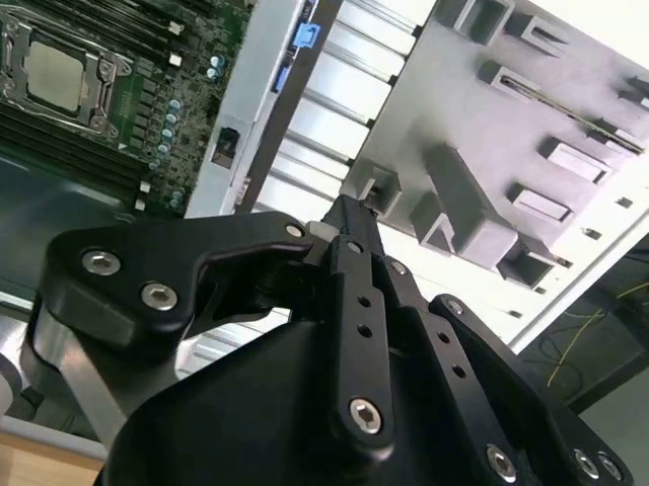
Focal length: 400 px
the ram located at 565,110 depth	324 millimeters
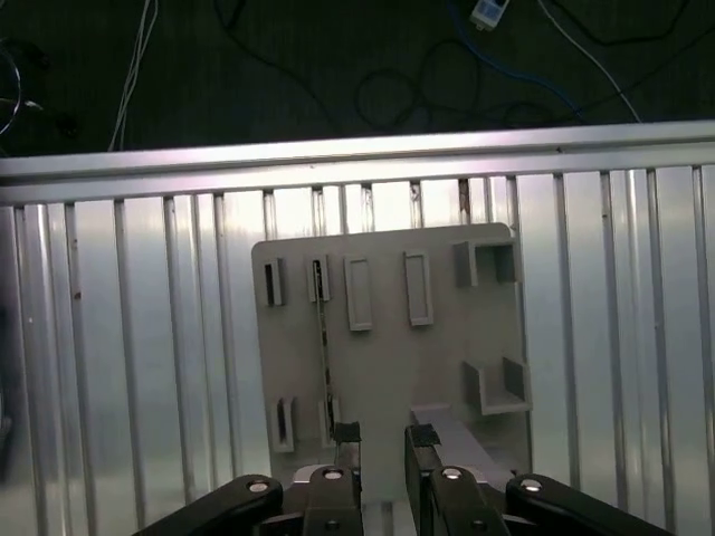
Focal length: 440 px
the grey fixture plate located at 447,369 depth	351 millimeters
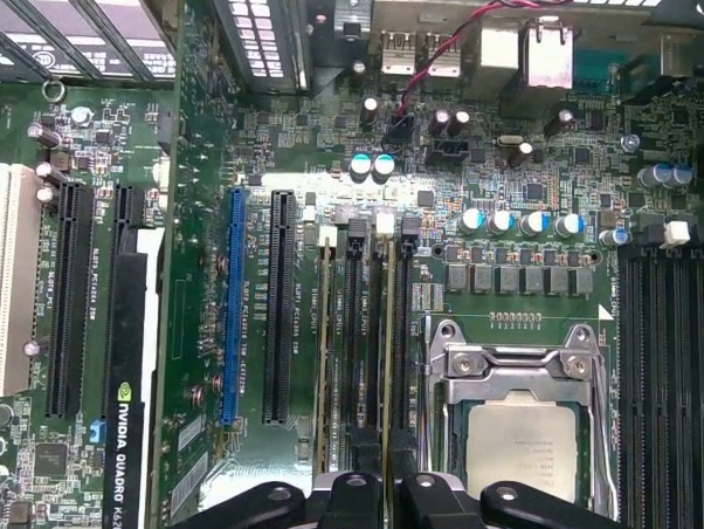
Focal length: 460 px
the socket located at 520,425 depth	177 millimeters
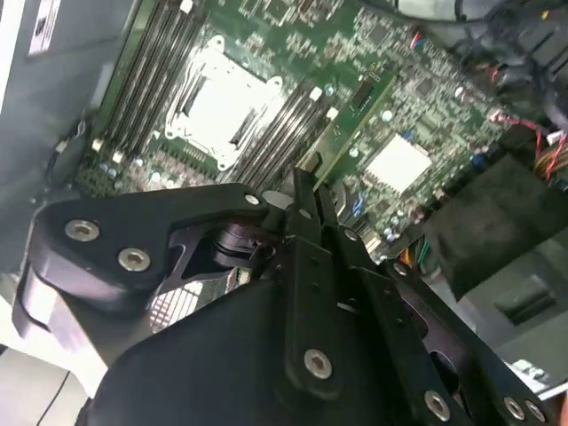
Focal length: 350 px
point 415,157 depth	312 millimeters
